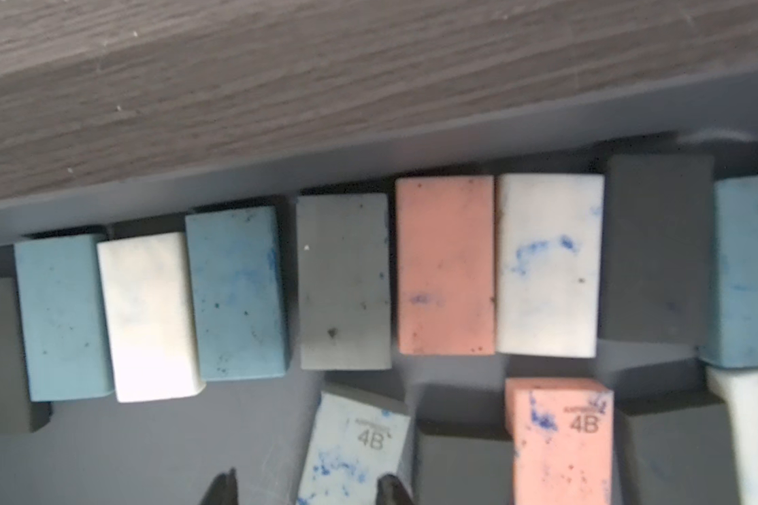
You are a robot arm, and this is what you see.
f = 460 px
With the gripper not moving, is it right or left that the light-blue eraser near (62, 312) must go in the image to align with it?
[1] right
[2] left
[1]
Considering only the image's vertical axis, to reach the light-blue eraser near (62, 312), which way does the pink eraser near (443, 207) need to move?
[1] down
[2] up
[1]
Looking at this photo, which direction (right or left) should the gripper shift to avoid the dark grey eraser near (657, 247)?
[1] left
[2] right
[1]
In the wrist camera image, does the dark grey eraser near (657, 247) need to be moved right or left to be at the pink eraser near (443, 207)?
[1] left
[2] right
[1]
